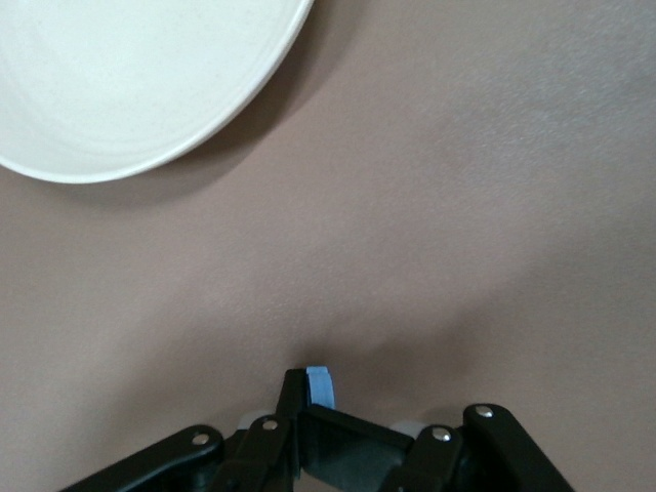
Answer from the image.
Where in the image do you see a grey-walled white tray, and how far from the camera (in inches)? Not in view.
